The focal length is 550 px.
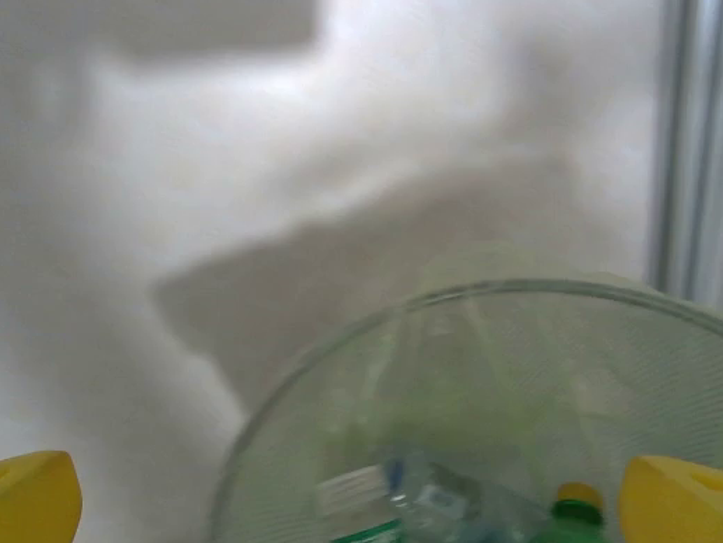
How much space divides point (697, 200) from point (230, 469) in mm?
382

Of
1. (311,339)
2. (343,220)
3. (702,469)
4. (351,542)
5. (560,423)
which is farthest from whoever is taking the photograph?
(311,339)

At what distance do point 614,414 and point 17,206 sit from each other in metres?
0.388

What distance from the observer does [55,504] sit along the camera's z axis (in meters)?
0.086

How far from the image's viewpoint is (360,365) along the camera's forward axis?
1.053 ft

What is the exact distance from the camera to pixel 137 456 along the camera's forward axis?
0.468 metres

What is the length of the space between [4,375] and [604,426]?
0.417m

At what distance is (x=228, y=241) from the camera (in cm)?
37.9

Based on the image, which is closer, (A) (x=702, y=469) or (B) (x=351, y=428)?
(A) (x=702, y=469)

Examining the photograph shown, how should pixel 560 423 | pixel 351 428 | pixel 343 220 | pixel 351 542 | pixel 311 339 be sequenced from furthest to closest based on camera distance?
1. pixel 311 339
2. pixel 343 220
3. pixel 560 423
4. pixel 351 428
5. pixel 351 542

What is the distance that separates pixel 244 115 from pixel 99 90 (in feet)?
0.272

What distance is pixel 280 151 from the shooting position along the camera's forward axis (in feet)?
1.164

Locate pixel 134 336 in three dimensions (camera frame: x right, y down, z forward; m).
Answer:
(-0.168, 0.048, 0.403)

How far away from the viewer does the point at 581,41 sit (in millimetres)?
361

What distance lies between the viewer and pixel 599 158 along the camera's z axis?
411 millimetres

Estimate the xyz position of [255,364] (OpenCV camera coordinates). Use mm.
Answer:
(-86, 75, 441)

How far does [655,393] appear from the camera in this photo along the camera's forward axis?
306 mm

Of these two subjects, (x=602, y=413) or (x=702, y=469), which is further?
(x=602, y=413)

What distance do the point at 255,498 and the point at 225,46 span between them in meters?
0.245

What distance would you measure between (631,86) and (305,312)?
28.4 centimetres

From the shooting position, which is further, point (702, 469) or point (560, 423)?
point (560, 423)

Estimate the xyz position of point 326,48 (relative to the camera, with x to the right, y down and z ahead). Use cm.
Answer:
(-2.1, -13.4, 32.8)

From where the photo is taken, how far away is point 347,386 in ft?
1.043
